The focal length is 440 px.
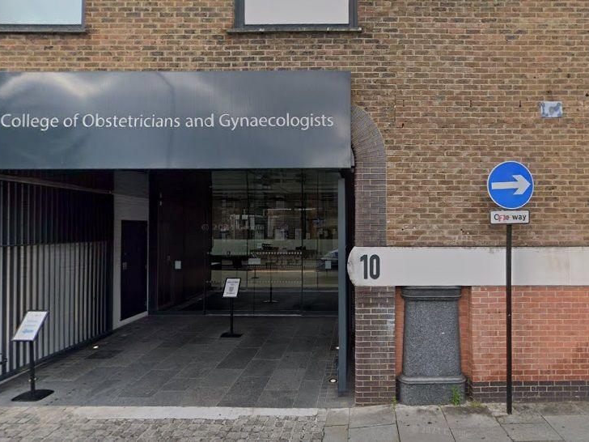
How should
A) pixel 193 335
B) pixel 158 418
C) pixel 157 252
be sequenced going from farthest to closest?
pixel 157 252
pixel 193 335
pixel 158 418

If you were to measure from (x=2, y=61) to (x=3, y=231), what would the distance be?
255 centimetres

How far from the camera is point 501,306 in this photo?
19.8ft

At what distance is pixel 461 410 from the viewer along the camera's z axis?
19.0ft

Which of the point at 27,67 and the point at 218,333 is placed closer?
the point at 27,67

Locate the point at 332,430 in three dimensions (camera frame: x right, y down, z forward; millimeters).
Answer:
(449, 2475, 5279)

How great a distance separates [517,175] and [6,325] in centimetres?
772

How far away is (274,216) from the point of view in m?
12.6

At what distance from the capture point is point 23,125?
5804mm

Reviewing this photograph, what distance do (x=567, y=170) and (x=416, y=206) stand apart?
2107 mm

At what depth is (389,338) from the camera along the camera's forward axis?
19.7 feet

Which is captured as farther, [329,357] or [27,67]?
[329,357]

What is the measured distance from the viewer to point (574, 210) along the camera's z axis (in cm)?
615

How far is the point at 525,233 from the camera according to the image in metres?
6.12

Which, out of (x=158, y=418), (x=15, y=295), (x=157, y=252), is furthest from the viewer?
(x=157, y=252)

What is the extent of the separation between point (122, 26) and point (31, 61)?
1.37m

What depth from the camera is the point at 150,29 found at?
20.3ft

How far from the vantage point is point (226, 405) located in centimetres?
597

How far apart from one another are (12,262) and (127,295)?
3951mm

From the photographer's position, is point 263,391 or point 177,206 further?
point 177,206

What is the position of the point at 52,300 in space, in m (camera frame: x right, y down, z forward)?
(-4.39, 1.45, 7.88)

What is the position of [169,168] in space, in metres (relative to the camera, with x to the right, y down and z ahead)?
(-1.66, -0.69, 5.83)

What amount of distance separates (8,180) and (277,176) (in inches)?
245
